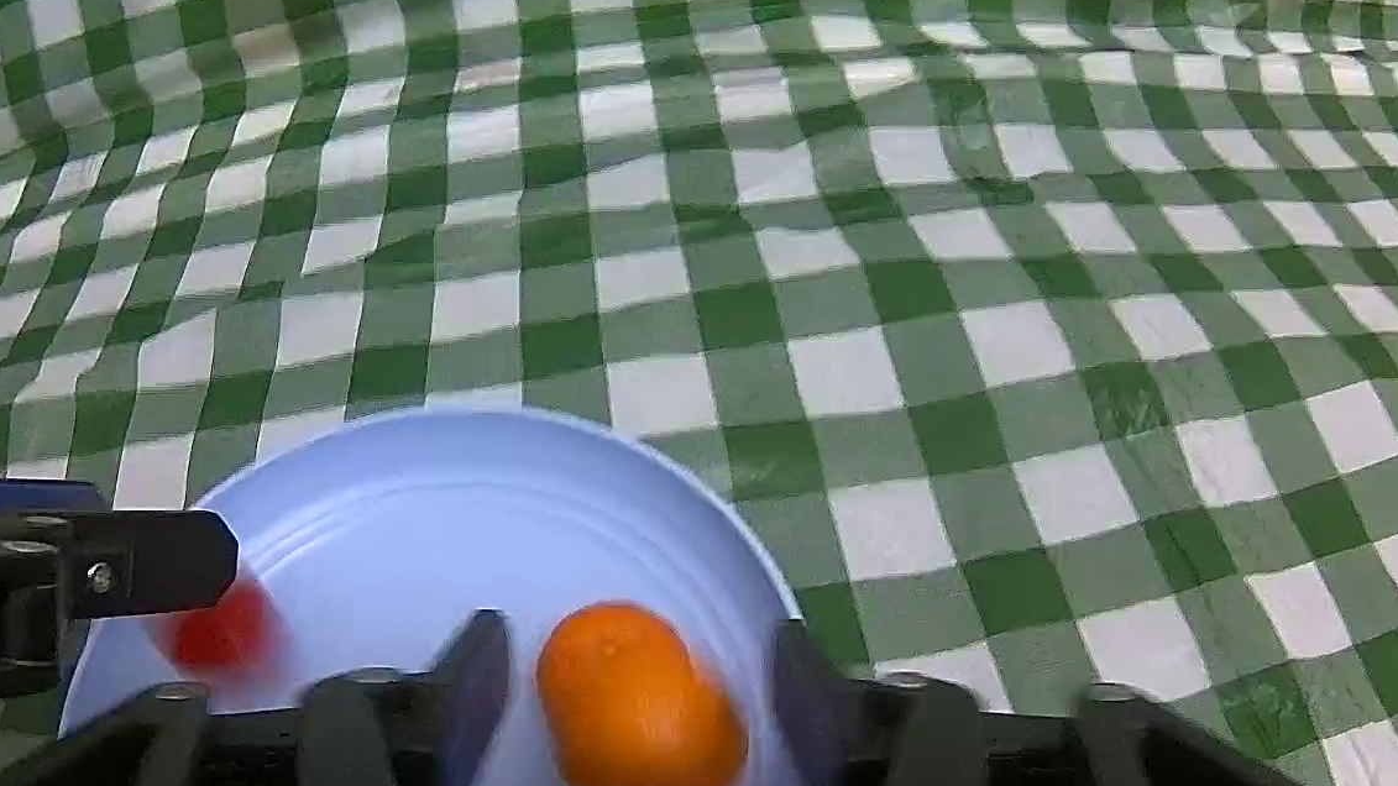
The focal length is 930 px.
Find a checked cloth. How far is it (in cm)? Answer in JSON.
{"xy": [983, 73], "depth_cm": 39.3}
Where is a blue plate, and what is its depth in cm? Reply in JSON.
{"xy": [399, 525], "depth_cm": 26.7}
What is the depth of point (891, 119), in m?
0.381
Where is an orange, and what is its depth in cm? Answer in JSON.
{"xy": [647, 732], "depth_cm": 19.6}
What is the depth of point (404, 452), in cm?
27.1
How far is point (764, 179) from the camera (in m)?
0.365
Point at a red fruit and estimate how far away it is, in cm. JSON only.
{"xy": [234, 637], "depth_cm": 22.2}
